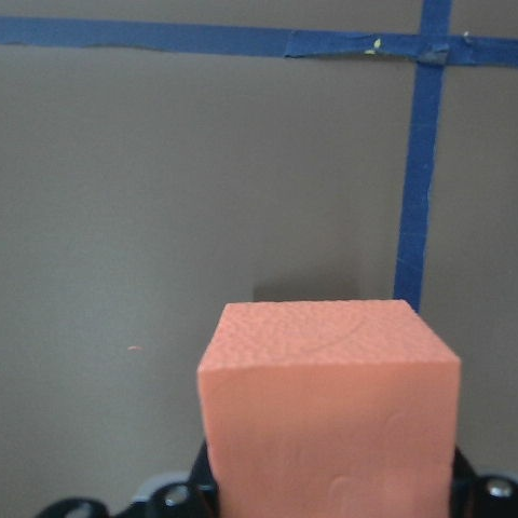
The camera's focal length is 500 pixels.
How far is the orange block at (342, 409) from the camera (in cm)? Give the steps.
Physical size ≈ 6.1 cm
Edge pixels: (202, 409), (455, 409)
Size in pixels = 455 - 202 = 253 px
Distance from the camera = focal length · physical size / size in pixels = 500 · 6.1 / 253 = 12.1 cm
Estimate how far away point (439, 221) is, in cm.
18.0
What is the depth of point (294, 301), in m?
0.18
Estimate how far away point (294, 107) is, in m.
0.18
